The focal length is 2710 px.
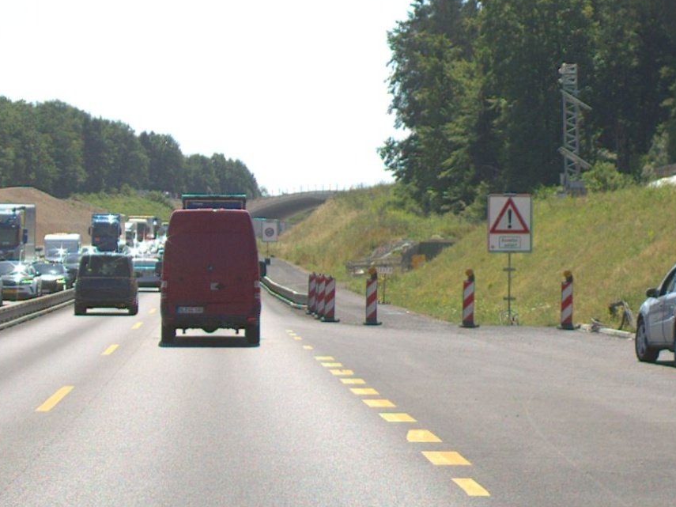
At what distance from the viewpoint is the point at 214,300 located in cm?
5172

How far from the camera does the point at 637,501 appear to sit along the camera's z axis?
18229 mm

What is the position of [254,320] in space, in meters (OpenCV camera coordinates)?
(-1.61, 1.27, 51.63)

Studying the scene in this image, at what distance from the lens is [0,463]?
20.8m

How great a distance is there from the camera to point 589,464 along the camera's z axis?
21420 millimetres

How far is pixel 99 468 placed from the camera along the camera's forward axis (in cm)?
2072

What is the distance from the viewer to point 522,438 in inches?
982

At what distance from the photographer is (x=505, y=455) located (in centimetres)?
2237

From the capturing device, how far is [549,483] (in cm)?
1968

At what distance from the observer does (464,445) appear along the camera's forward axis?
77.8 ft
